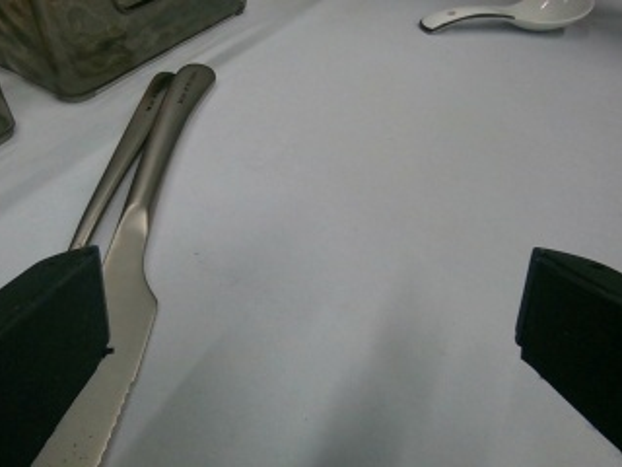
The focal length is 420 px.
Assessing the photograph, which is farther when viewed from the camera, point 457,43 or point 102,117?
point 457,43

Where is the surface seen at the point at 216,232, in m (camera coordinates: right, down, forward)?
(-0.036, 0.000, 0.156)

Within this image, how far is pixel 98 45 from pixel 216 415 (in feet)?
0.555

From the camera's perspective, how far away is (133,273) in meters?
0.137

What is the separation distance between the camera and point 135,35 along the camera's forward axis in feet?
0.660

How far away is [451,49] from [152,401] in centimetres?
28.2

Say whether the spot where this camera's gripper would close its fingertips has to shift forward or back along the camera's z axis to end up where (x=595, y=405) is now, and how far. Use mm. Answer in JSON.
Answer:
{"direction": "back", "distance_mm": 42}

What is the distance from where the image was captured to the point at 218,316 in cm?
13.5

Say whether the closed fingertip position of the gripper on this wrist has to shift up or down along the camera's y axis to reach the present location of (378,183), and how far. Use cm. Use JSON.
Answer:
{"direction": "up", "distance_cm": 2.9}

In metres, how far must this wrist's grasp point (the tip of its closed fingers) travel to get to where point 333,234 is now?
0.054

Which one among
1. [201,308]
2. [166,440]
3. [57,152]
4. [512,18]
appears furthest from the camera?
[512,18]

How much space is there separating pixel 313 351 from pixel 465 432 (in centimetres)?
4.9

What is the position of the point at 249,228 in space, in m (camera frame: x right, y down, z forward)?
(-0.024, -0.002, 0.161)

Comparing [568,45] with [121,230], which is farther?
[568,45]

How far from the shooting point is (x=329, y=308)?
14.5cm

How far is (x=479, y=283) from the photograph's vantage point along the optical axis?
0.164 metres

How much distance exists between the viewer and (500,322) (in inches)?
6.07

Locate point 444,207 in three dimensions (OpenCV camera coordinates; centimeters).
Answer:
(5.7, -1.1, 18.8)

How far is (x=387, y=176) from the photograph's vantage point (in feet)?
0.638

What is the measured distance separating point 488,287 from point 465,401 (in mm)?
48

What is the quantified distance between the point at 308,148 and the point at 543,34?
0.816ft

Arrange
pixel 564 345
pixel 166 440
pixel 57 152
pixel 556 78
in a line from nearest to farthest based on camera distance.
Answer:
pixel 564 345 → pixel 166 440 → pixel 57 152 → pixel 556 78

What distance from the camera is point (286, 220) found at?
0.167m

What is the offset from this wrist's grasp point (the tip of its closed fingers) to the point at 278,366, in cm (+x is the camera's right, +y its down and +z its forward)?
(-0.9, 3.3, 1.4)

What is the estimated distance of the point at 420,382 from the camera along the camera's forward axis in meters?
0.134

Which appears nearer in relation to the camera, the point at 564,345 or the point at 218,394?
the point at 564,345

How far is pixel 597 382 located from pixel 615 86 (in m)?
0.294
